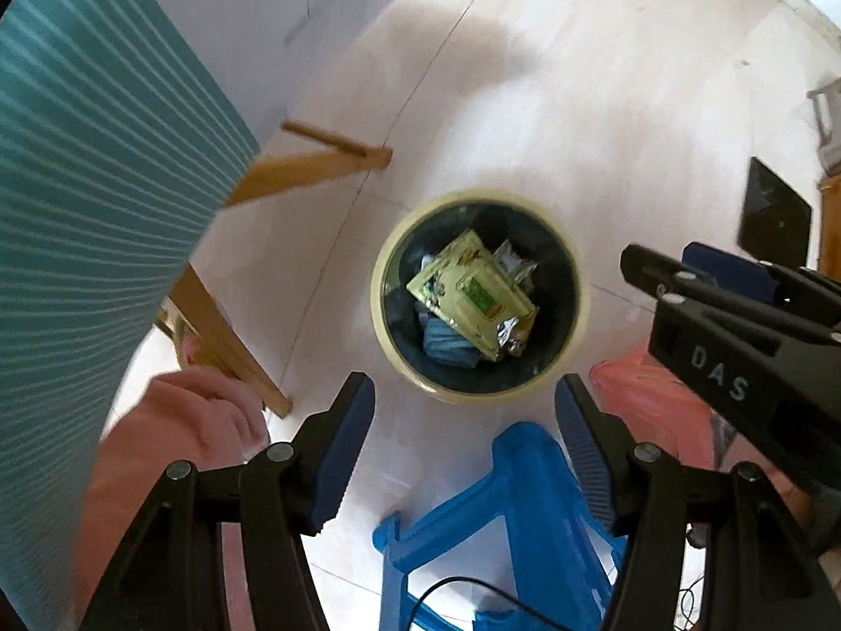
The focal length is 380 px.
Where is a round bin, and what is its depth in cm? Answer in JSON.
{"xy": [498, 217], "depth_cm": 51.3}
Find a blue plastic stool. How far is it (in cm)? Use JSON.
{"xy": [531, 487], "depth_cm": 48.3}
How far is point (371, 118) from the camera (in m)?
0.756
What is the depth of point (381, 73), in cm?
77.1
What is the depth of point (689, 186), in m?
0.742
